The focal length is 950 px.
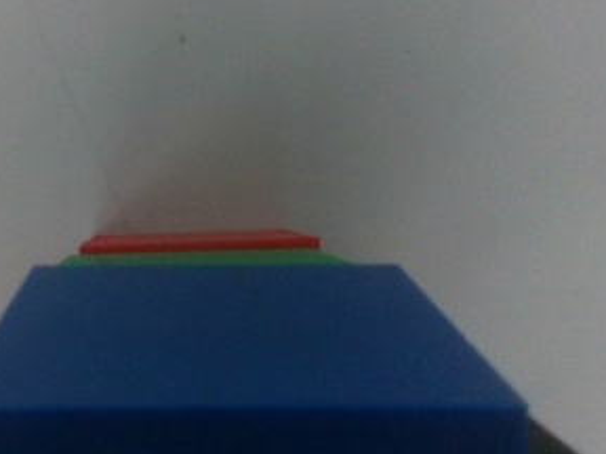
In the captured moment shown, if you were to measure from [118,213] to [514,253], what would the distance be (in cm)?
10.0

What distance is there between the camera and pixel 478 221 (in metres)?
0.25

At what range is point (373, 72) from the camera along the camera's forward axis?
24.3cm

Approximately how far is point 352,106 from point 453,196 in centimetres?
3.4

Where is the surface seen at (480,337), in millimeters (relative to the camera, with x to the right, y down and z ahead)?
(45, 28, 248)

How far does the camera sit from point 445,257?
24.6 cm

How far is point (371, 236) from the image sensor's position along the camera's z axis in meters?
0.24

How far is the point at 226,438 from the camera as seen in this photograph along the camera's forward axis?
3.76 inches

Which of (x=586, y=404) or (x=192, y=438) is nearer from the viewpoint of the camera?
(x=192, y=438)

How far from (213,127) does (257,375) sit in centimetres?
14.2

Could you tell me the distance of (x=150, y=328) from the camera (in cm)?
11.8

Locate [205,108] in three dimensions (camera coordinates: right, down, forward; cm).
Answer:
(-2.5, -3.0, 23.8)

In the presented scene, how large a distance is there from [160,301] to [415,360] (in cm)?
3.8

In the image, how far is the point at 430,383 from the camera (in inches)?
4.07

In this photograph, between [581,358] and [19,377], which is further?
[581,358]

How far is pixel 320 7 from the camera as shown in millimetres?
241

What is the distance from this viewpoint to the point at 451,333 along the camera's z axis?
0.392ft

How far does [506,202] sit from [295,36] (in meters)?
0.07

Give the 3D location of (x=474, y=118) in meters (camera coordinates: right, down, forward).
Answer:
(0.043, -0.027, 0.245)

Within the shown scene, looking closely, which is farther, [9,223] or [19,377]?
[9,223]

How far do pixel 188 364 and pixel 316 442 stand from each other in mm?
18
